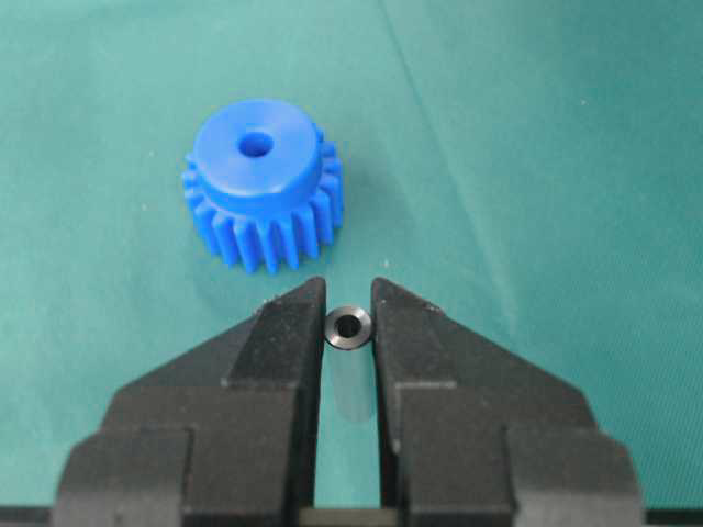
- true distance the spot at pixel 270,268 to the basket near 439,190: not in view
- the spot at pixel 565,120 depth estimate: 33.3 cm
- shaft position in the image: 348,327
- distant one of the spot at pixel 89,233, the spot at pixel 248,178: the spot at pixel 89,233
